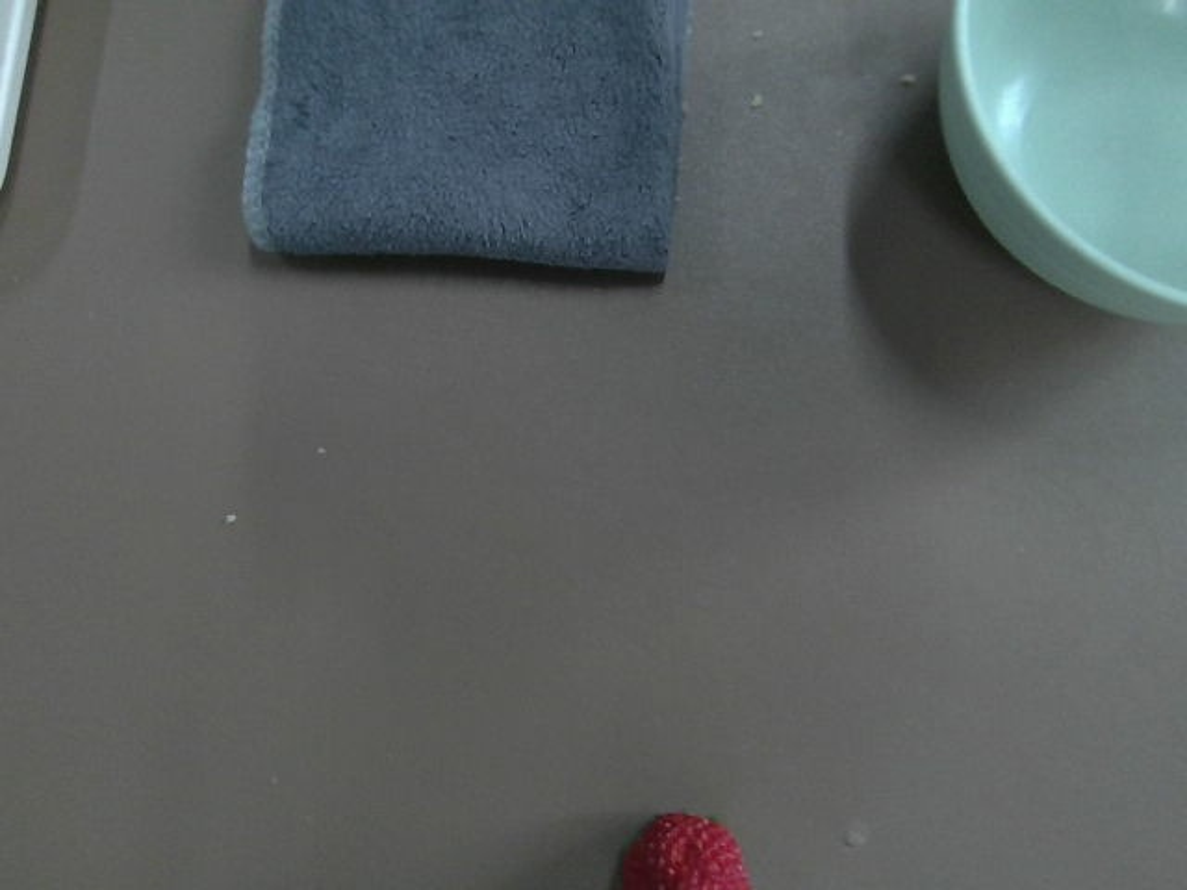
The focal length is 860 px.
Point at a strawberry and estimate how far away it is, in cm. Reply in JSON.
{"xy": [681, 851], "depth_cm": 21.1}
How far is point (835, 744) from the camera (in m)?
0.236
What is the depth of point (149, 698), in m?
0.241
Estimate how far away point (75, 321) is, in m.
0.256
